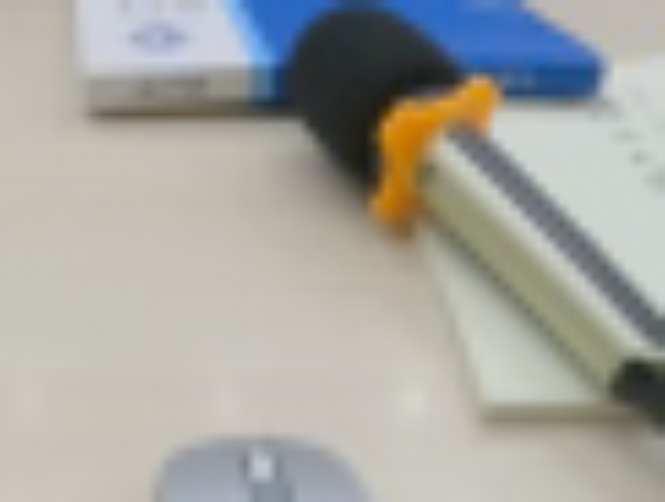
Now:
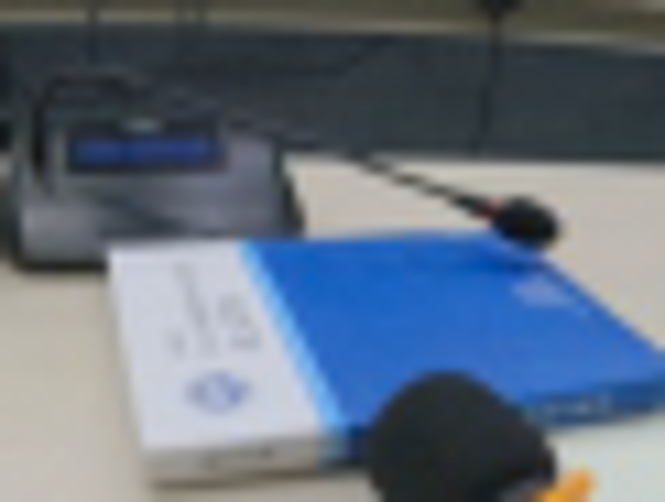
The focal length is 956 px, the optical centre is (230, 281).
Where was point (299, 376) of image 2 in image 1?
[235, 30]
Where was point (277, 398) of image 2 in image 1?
[213, 44]
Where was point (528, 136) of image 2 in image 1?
out of view
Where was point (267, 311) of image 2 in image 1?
out of view
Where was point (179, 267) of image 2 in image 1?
out of view
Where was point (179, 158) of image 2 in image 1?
out of view
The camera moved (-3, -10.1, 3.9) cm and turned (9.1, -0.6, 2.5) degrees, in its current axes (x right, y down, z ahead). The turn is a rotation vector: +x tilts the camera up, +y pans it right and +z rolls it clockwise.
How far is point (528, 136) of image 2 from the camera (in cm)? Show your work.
In image 1: out of view, so can't triangulate
Estimated depth ~ 285.2 cm
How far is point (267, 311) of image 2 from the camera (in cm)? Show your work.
In image 1: out of view, so can't triangulate
Estimated depth ~ 53.9 cm
